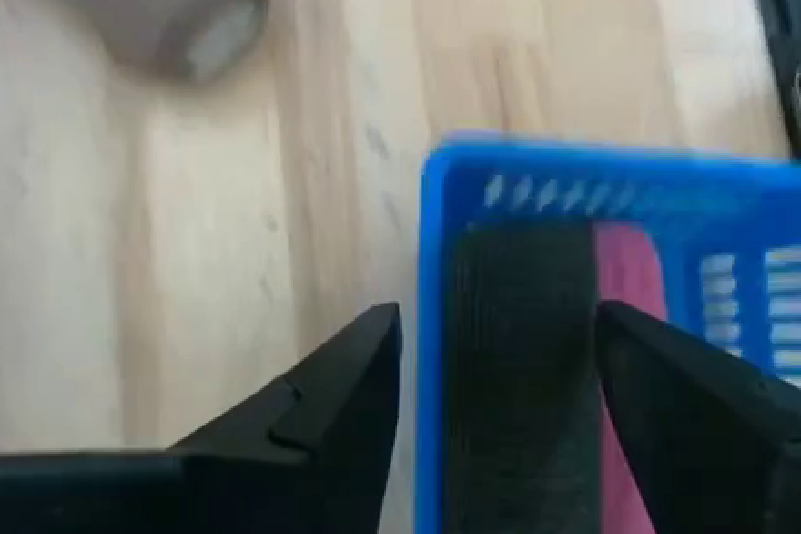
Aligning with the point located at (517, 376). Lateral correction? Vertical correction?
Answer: 4 millimetres to the right, 16 millimetres down.
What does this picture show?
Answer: A slightly blurry view past two black gripper fingers shows a blue plastic basket with a dark item and a pink item in it, on a light wooden surface.
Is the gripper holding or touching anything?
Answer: The gripper's fingers are open with a dark item in view between them, but it isn't clear whether they are touching it.
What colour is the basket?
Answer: The basket is blue.
